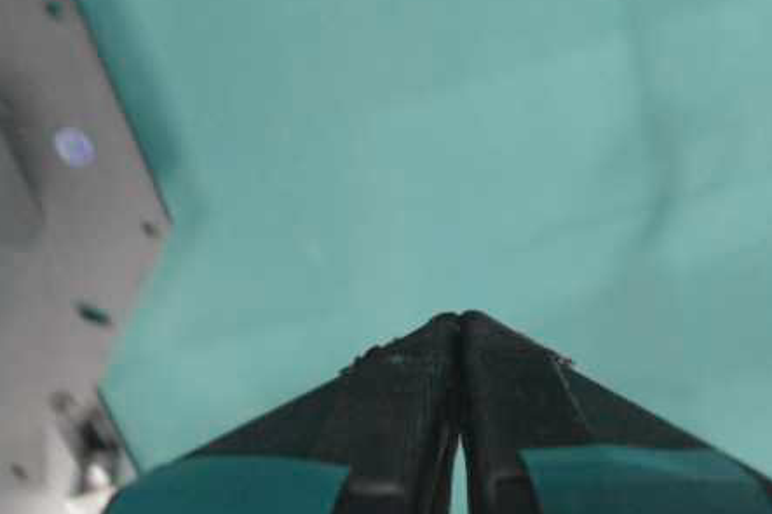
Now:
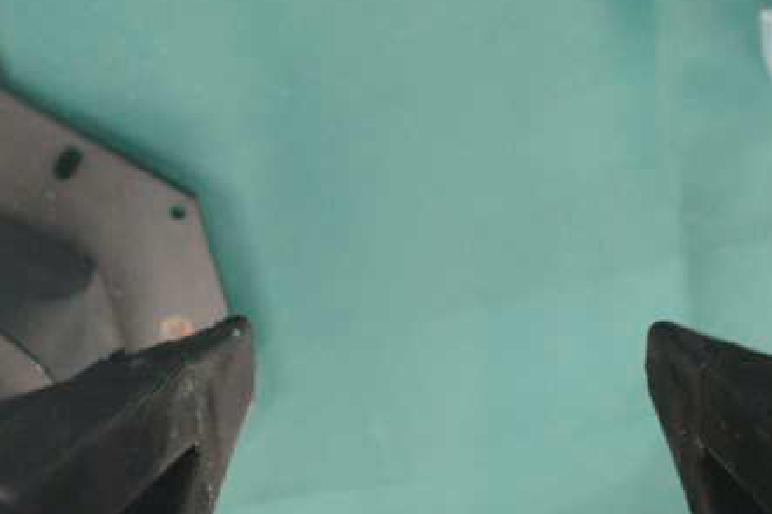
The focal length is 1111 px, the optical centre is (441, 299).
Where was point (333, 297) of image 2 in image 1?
[244, 103]
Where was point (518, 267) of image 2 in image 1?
[444, 57]
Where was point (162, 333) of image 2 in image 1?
[57, 151]
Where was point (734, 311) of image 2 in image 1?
[687, 93]
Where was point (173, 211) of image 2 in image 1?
[48, 7]
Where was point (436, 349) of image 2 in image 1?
[364, 157]
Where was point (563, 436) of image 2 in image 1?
[513, 247]
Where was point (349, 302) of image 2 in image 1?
[262, 108]
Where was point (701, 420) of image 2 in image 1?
on the gripper
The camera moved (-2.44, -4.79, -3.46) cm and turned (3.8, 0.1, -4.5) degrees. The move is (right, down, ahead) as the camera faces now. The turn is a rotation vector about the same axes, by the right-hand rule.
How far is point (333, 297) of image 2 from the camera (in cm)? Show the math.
Match in image 1: (244, 103)
Lens distortion: small
Without the rotation = (244, 103) rotated by (-3.8, -0.1, 4.5) degrees = (257, 163)
Shift in y = 163 - 297 = -134 px
Pixels from centre = 163 - 299 = -136 px
Depth = (focal length * move down - pixels from centre * move ahead) / shift = (1111 * (-4.79) - (-136) * (-3.46)) / (-134) = (-5321.69 - 470.56) / (-134) = -5792.25 / (-134) = 43.2 cm
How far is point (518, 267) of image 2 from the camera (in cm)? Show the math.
Match in image 1: (444, 57)
Lens distortion: small
Without the rotation = (444, 57) rotated by (-3.8, -0.1, 4.5) degrees = (458, 134)
Shift in y = 134 - 267 = -133 px
Pixels from centre = 134 - 299 = -165 px
Depth = (focal length * move down - pixels from centre * move ahead) / shift = (1111 * (-4.79) - (-165) * (-3.46)) / (-133) = (-5321.69 - 570.9) / (-133) = -5892.59 / (-133) = 44.3 cm
